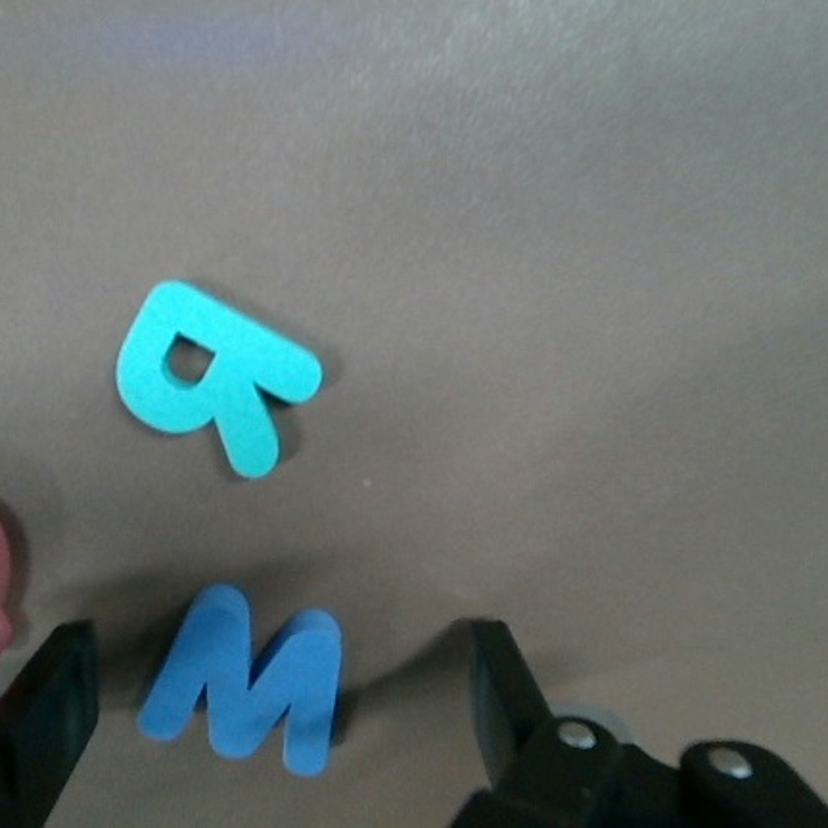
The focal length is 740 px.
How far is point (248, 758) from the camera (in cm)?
15.3
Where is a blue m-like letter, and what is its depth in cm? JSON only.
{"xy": [292, 683], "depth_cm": 13.9}
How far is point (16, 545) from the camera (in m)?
0.14
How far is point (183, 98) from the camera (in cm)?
13.1
